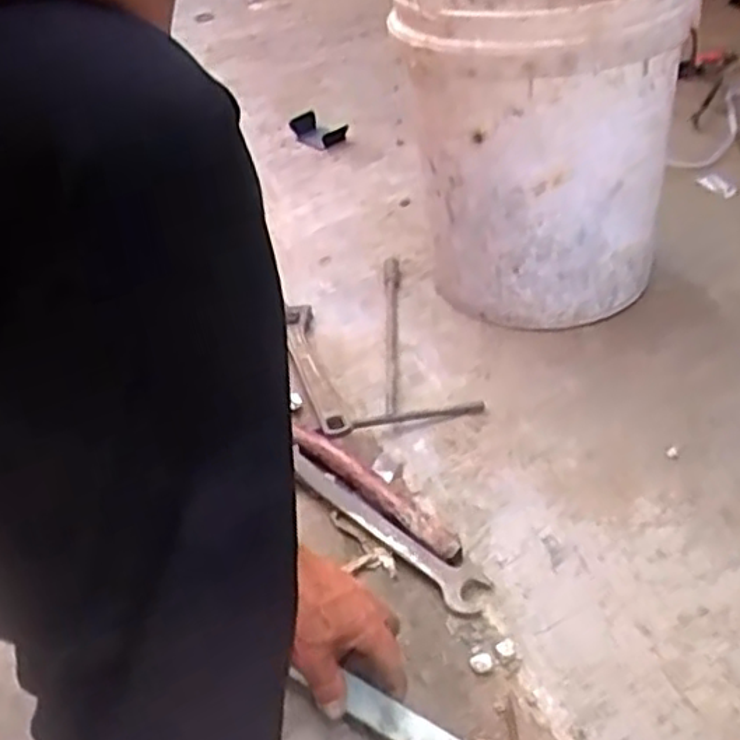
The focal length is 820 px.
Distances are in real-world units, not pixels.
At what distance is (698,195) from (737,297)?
27.8 cm

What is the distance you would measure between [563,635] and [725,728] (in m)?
0.14

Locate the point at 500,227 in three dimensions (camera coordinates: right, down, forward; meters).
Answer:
(0.141, -0.155, 0.880)

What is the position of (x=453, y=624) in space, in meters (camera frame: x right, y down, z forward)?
(0.072, 0.217, 0.706)

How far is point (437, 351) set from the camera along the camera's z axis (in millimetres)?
960

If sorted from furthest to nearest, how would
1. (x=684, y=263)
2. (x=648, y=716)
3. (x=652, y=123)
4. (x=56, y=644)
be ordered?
(x=684, y=263) → (x=652, y=123) → (x=648, y=716) → (x=56, y=644)

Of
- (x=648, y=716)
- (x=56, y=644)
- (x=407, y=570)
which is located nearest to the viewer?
(x=56, y=644)

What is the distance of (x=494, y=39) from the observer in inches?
29.39

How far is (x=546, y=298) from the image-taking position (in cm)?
92.5

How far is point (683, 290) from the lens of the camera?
109.8cm

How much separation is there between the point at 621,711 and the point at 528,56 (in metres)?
0.56

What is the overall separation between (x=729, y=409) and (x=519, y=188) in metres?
0.33

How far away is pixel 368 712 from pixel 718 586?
0.31m

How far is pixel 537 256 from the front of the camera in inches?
35.21

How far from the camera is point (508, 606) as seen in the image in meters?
0.71

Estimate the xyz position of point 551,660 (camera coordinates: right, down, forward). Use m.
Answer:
(0.147, 0.235, 0.668)

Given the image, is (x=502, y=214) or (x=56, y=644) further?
(x=502, y=214)

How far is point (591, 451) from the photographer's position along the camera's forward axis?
79.8 centimetres

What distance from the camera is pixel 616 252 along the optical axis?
0.90 meters

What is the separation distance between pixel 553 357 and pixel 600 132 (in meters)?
0.25

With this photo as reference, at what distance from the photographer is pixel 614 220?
0.87 meters

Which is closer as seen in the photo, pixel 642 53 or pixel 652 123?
pixel 642 53
